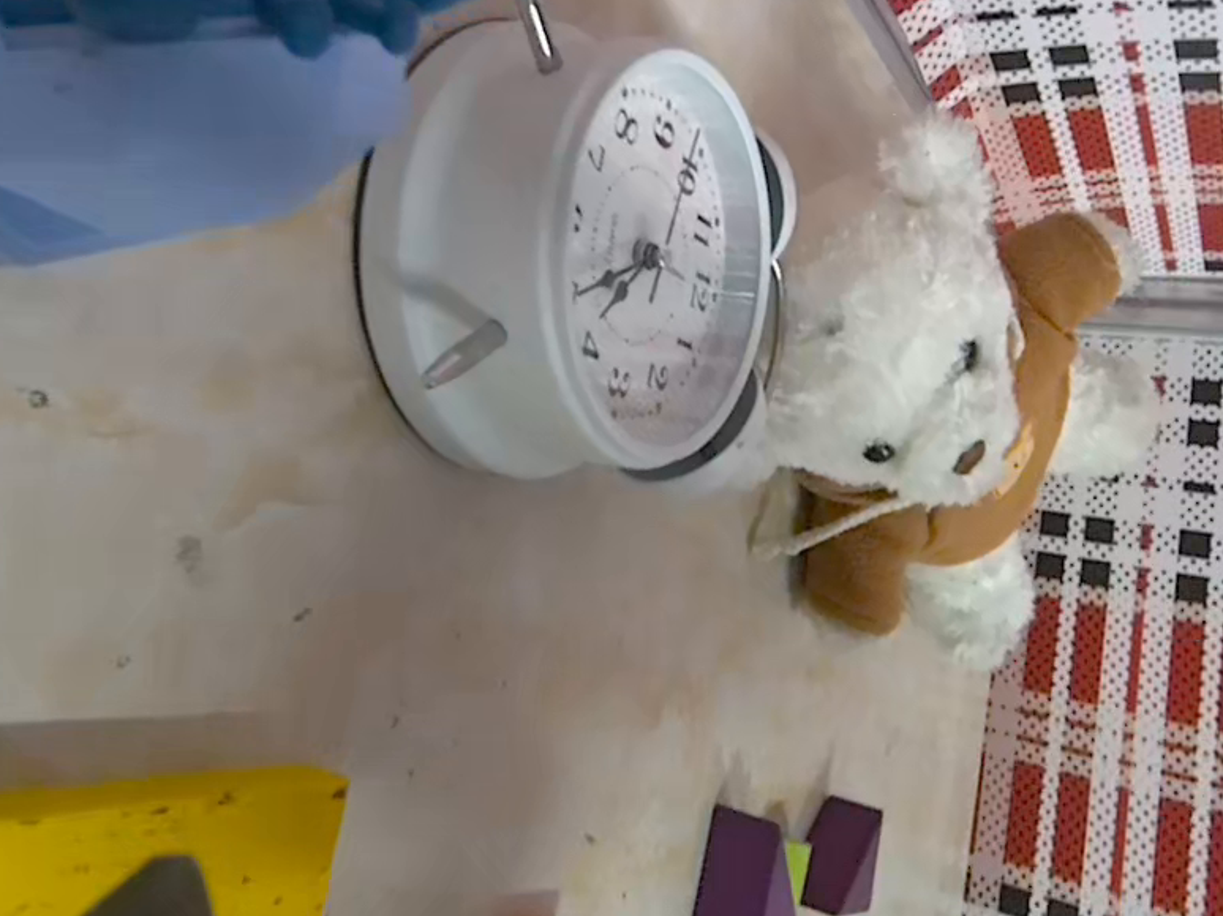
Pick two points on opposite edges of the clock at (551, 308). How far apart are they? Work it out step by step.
Real size ≈ 10.9 cm
Edge pixels: (477, 467), (673, 48)
Apparent size = sqrt((673 - 477)^2 + (467 - 48)^2) = 463 px
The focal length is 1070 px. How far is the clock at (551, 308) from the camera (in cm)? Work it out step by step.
Distance from the camera = focal length * real size / apparent size = 1070 * 10.9 / 463 = 25.2 cm
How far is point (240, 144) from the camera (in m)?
0.118
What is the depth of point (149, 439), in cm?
20.6
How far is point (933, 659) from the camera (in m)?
0.648
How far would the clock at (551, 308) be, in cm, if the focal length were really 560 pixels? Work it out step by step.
Distance from the camera = focal length * real size / apparent size = 560 * 10.9 / 463 = 13.2 cm
